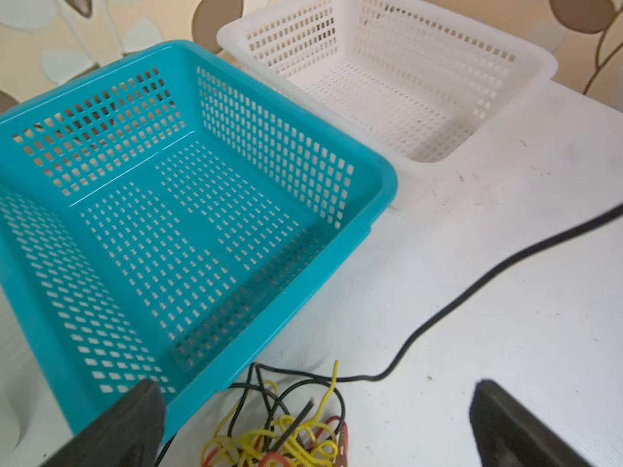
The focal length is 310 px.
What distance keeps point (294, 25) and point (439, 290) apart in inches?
15.89

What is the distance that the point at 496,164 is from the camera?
1.308 ft

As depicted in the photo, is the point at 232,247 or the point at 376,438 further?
the point at 232,247

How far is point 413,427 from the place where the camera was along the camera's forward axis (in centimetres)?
25.3

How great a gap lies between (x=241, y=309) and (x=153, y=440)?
216mm

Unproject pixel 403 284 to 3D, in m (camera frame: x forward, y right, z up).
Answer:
(0.317, 0.093, -0.048)

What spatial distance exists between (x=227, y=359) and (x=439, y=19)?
1.513ft

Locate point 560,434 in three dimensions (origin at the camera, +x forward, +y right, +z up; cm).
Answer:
(24.6, 19.5, -14.7)

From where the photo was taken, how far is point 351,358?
0.282 metres

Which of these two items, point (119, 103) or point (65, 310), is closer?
point (65, 310)

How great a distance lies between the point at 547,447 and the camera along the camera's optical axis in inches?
2.68

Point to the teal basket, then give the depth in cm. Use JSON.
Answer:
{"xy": [386, 172], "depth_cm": 25.7}

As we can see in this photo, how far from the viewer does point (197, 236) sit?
0.354m

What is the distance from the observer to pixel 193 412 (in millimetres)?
172

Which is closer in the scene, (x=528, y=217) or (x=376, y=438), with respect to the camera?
(x=376, y=438)

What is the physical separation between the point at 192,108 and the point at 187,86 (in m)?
0.028

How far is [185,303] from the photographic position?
313mm

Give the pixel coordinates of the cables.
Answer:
(278,446)

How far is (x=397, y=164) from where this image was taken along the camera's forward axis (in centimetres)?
26.2
